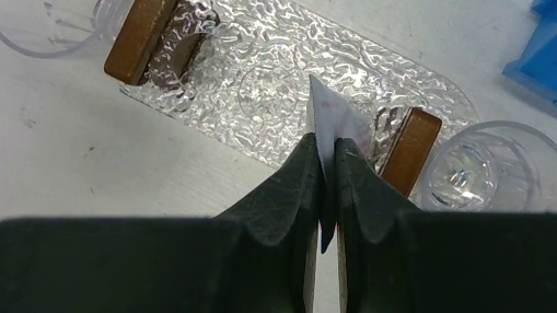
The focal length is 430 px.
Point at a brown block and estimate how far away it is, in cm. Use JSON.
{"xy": [415, 140], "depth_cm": 23.7}
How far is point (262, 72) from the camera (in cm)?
32.3
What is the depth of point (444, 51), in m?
0.322
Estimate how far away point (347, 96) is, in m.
0.321
